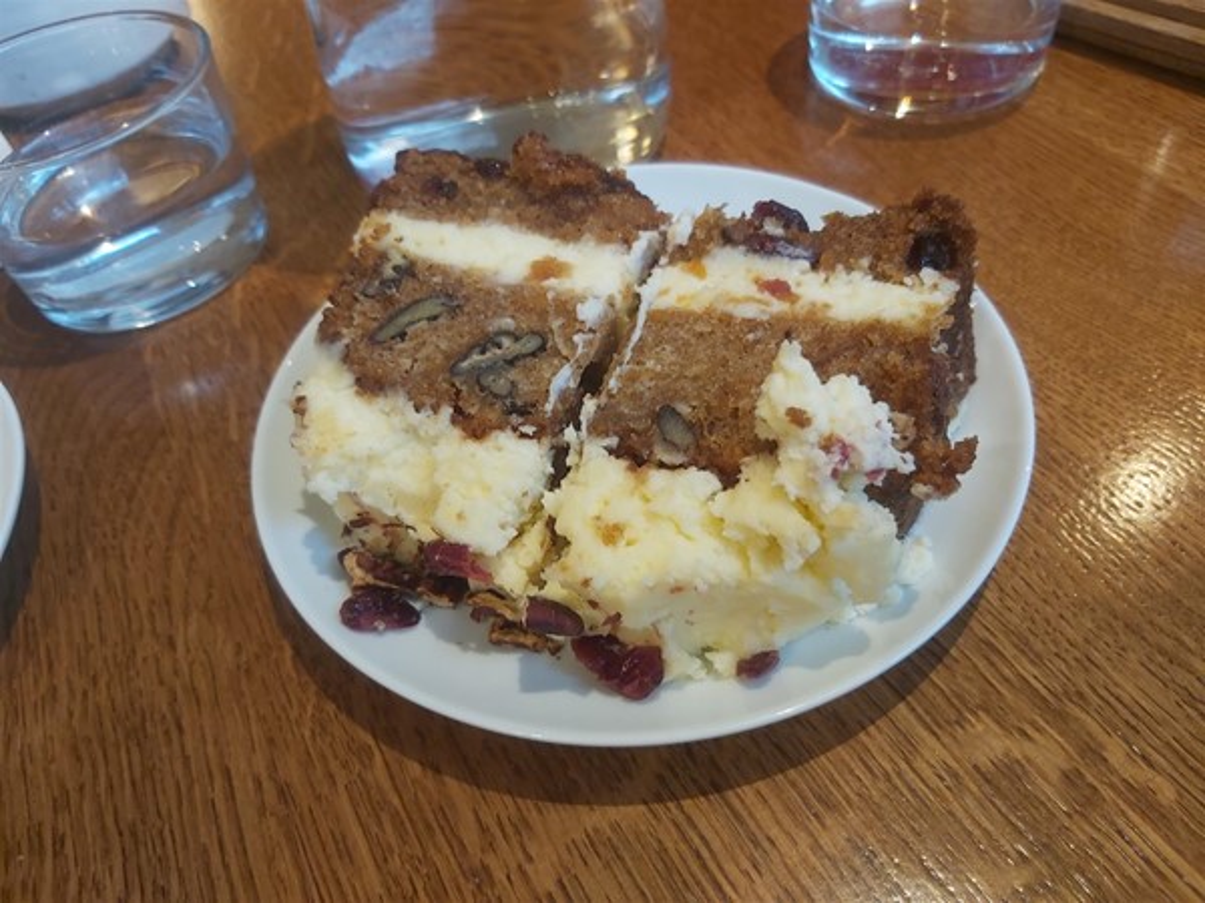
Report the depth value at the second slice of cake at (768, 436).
0.326 m
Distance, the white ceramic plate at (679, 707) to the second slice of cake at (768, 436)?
0.058 m
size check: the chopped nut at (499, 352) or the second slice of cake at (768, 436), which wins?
the second slice of cake
